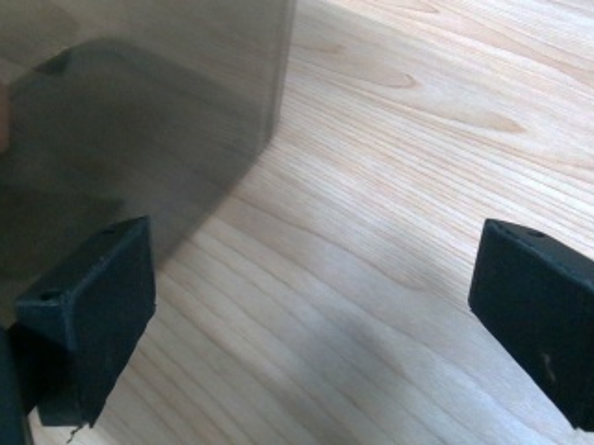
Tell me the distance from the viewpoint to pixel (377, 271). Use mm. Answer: 140
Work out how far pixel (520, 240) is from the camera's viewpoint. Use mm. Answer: 84
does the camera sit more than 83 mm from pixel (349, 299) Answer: yes
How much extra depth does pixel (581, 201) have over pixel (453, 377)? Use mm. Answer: 38
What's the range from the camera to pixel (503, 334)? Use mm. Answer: 88
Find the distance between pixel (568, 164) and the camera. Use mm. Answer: 171
